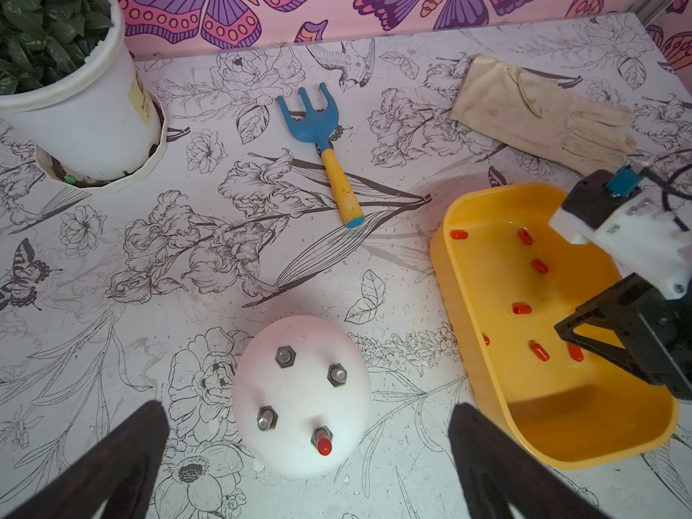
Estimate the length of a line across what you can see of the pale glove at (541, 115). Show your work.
True size: about 25.0 cm
Edge pixels: (462, 84), (632, 152)
Apparent size = sqrt((632 - 462)^2 + (152 - 84)^2) = 183 px
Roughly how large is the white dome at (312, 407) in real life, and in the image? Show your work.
True size: about 10.7 cm
Edge pixels: (249, 344), (354, 449)
Apparent size = sqrt((354 - 249)^2 + (449 - 344)^2) = 148 px
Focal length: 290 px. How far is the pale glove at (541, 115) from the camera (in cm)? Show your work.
Distance from the camera = focal length * true size / apparent size = 290 * 25.0 / 183 = 39.6 cm
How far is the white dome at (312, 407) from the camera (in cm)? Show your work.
Distance from the camera = focal length * true size / apparent size = 290 * 10.7 / 148 = 21.0 cm
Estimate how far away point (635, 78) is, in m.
0.47
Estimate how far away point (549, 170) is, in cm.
40.7
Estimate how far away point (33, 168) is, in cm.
38.2
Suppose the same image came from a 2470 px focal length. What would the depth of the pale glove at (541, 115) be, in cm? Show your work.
Distance from the camera = focal length * true size / apparent size = 2470 * 25.0 / 183 = 337.4 cm
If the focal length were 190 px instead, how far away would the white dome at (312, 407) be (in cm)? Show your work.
Distance from the camera = focal length * true size / apparent size = 190 * 10.7 / 148 = 13.7 cm
